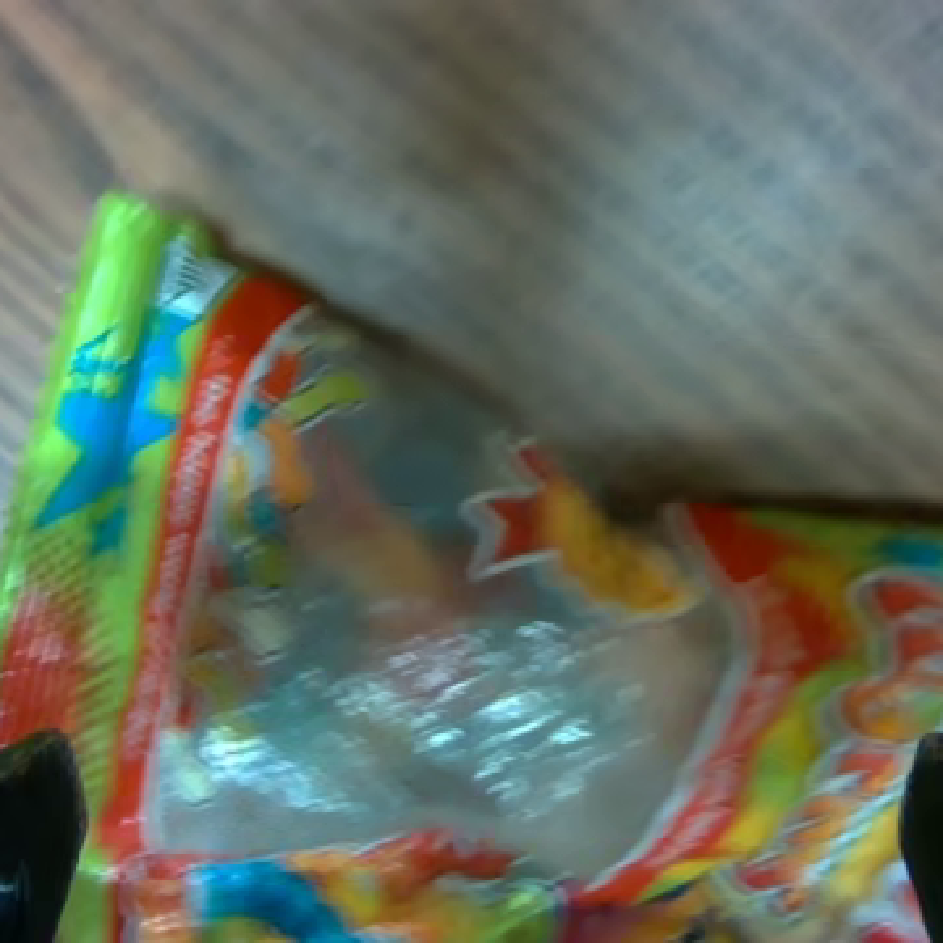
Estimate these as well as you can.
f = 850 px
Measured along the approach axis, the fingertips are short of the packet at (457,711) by 1.2 in.
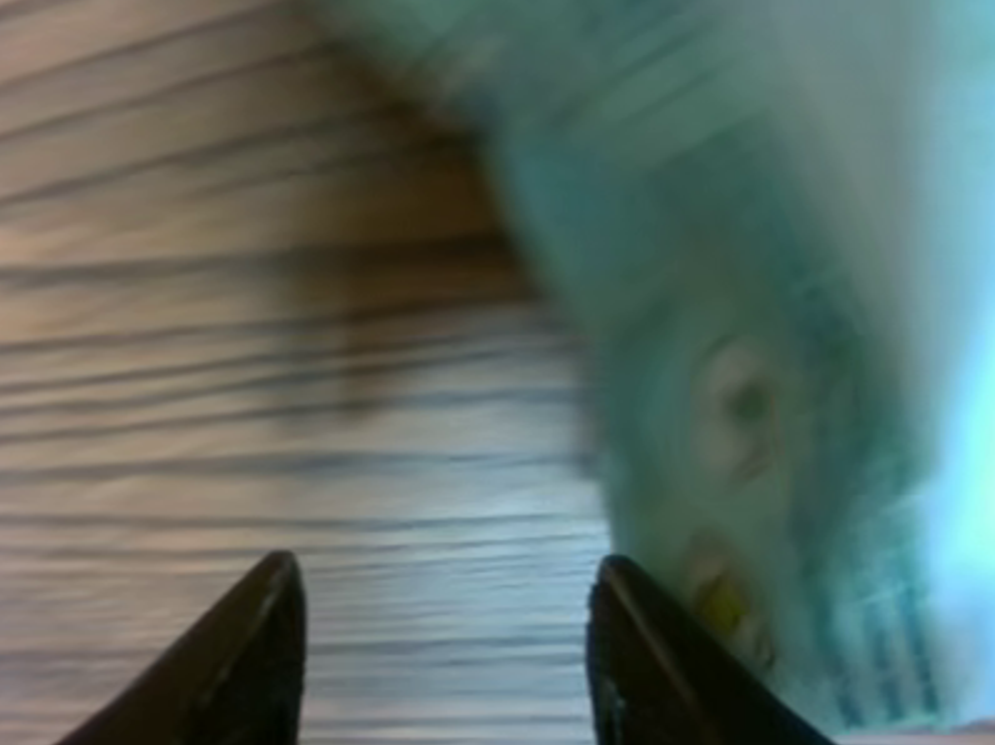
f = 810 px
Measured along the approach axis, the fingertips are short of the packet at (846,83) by 0.7 in.
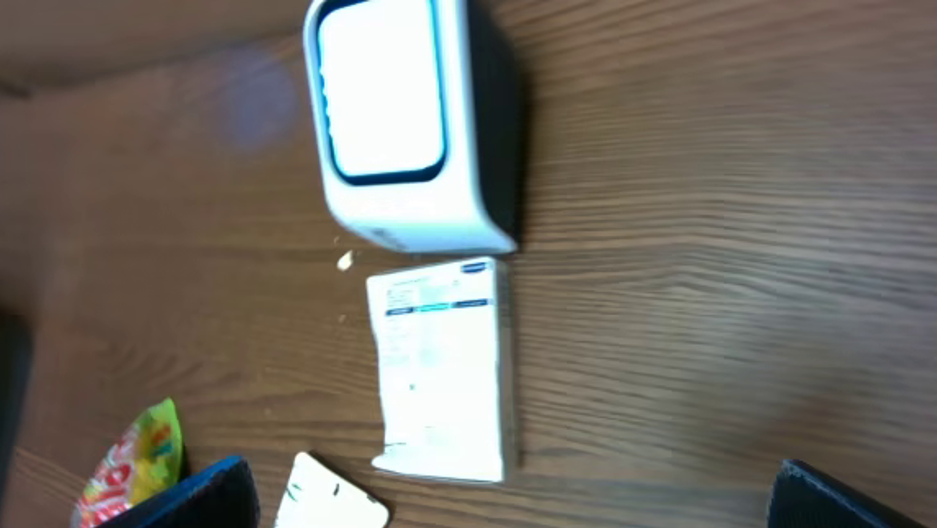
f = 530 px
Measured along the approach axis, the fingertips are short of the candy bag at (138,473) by 8.2 in.
